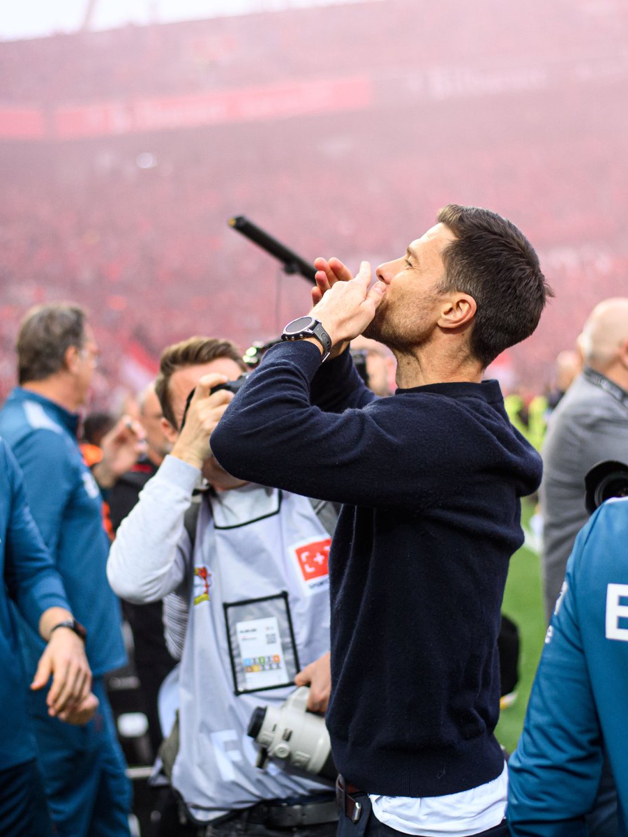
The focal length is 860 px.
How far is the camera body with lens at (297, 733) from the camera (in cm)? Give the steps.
Edge pixels: (303, 686), (303, 776)
Actual size ≈ 18.1 cm
Size in the image = 776 - 686 = 90 px
Depth = focal length * actual size / size in the image = 860 * 18.1 / 90 = 173.0 cm
